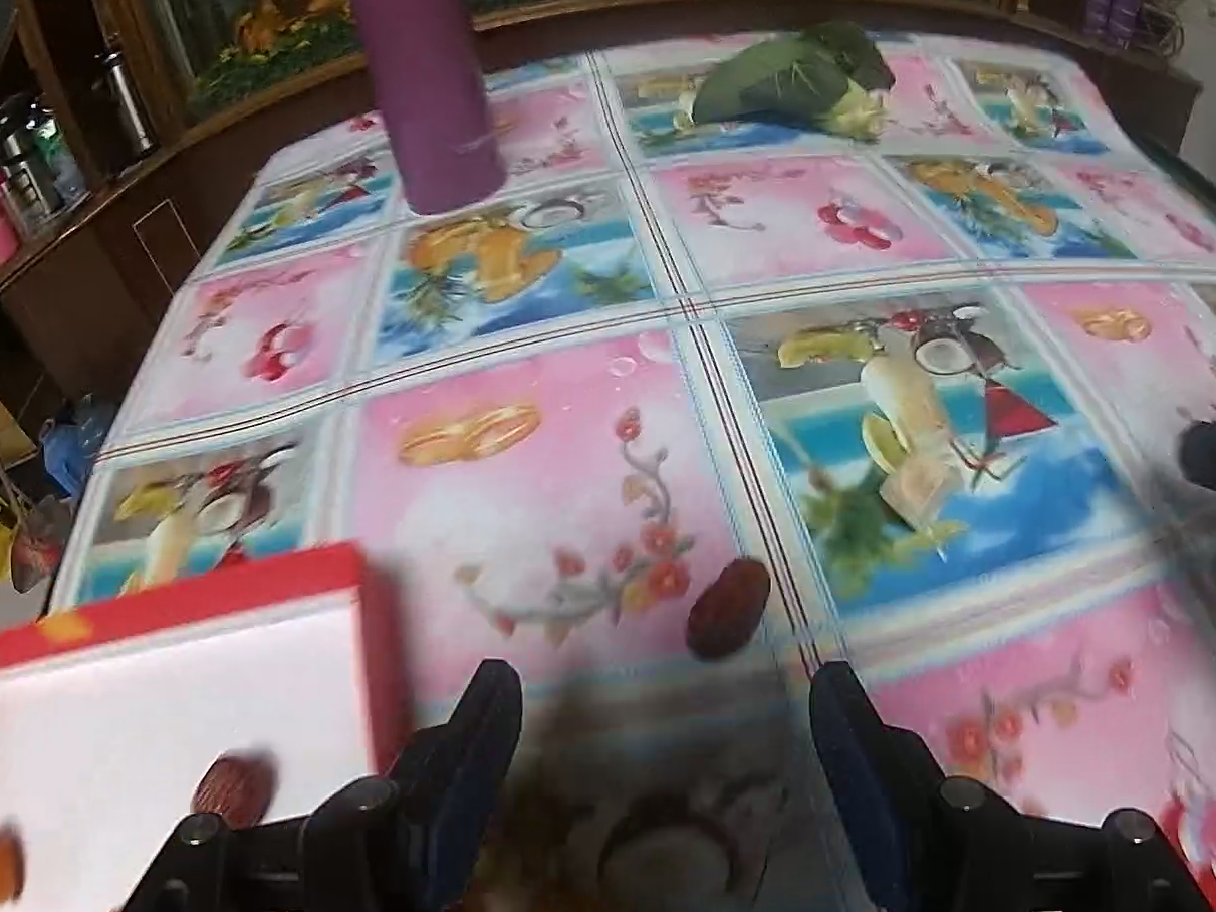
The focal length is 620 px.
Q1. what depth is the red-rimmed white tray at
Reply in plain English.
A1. It's about 16.5 cm away.

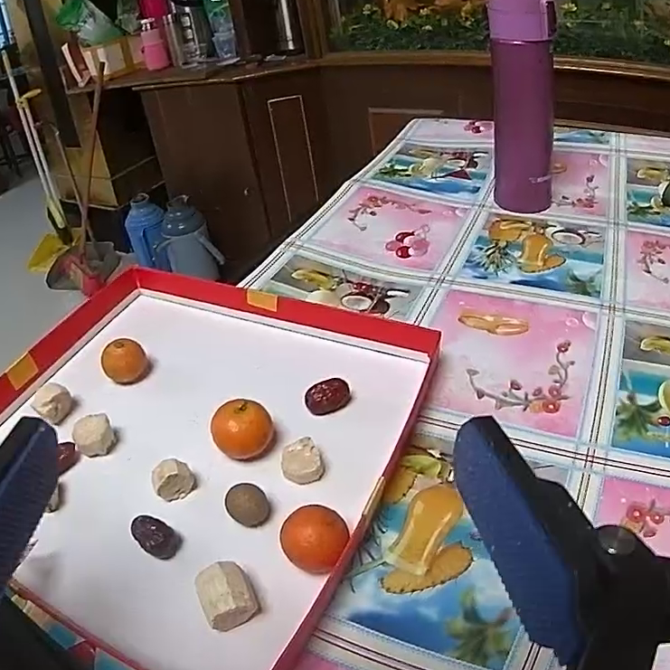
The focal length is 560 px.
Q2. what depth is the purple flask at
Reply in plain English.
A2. It's about 41.5 cm away.

